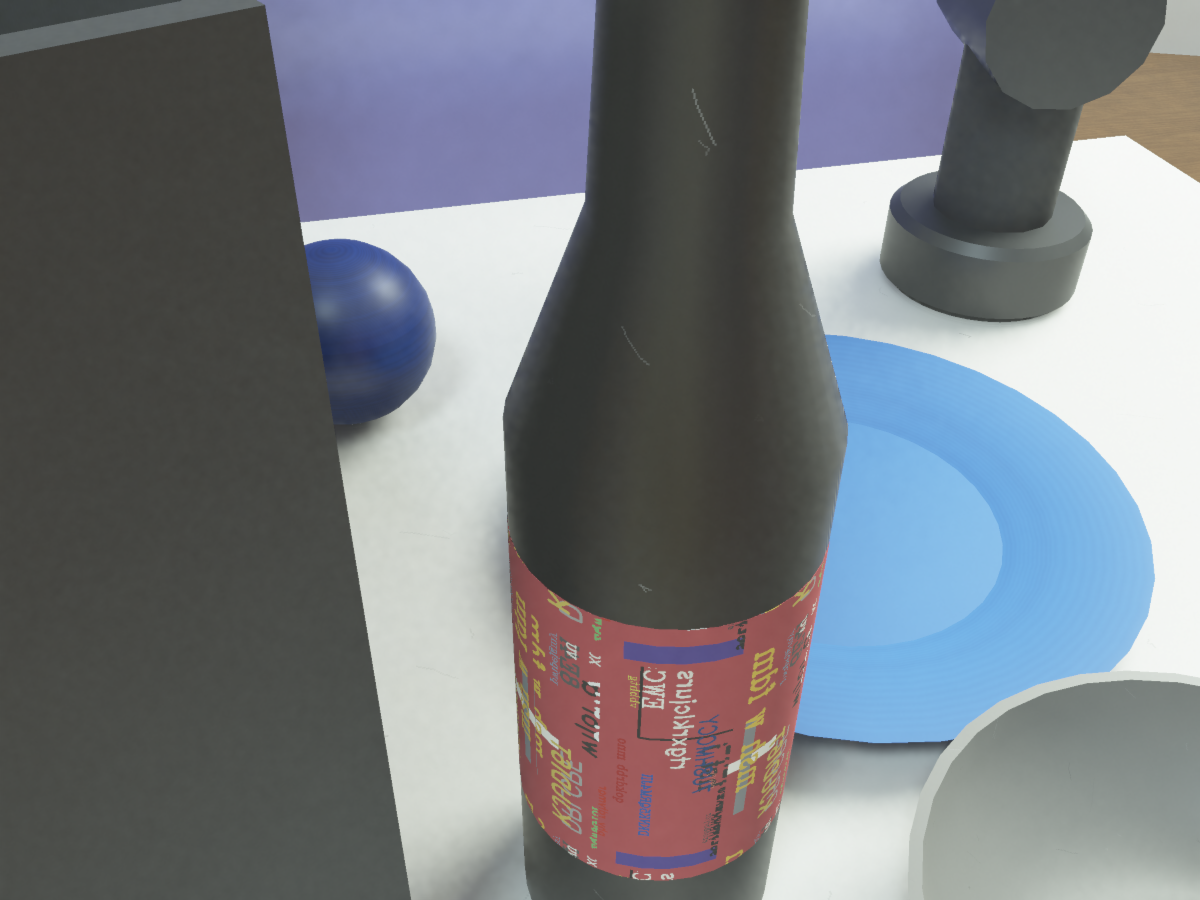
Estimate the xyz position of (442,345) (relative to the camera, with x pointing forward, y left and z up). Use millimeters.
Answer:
(468, 65, 43)

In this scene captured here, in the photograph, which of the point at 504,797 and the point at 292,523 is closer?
the point at 292,523

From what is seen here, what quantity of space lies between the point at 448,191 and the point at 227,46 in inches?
23.12

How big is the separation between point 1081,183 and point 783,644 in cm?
48.5

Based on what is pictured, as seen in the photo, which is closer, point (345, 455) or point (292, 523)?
point (292, 523)

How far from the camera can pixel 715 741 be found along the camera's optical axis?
0.690ft

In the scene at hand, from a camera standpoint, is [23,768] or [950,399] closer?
[23,768]

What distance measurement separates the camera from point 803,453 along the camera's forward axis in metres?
0.180

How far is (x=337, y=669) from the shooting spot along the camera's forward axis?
170mm

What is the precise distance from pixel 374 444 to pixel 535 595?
227 mm

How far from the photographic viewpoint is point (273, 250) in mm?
128

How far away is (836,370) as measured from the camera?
43.7 centimetres

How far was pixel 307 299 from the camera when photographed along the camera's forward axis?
134 mm

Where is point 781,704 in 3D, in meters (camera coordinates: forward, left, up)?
(0.217, -0.034, -0.048)

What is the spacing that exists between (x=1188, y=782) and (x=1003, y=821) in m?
0.052

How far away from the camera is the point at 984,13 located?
1.364 feet

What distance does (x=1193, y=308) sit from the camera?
49.9 centimetres
